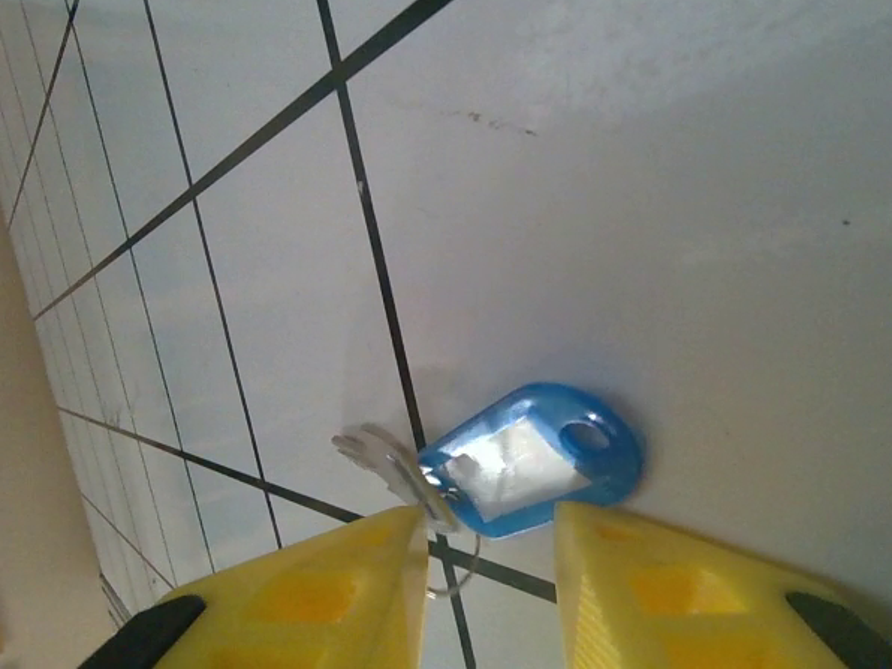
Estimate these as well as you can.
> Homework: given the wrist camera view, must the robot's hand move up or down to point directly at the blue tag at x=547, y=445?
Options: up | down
up
